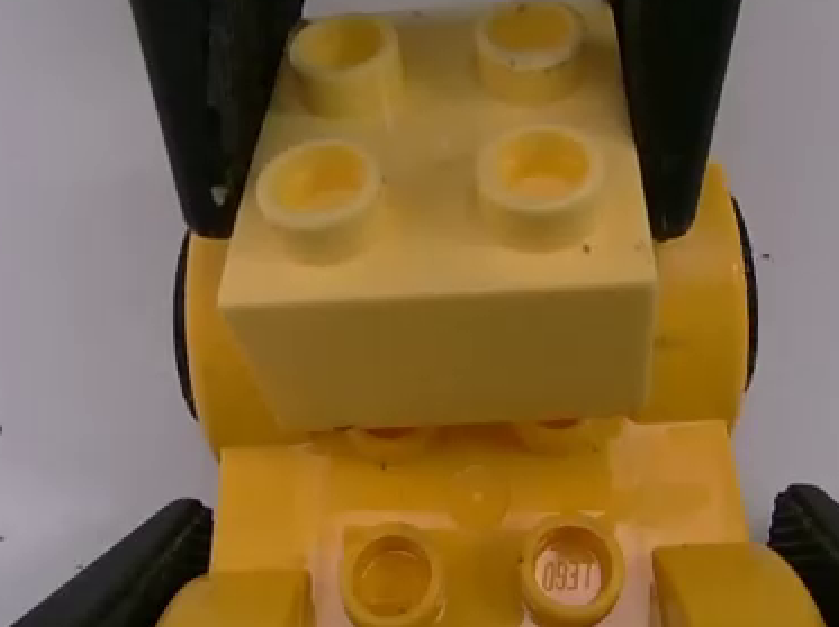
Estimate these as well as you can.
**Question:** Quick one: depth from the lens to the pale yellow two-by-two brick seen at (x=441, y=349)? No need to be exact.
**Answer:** 3 inches

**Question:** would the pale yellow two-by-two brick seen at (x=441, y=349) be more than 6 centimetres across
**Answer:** no

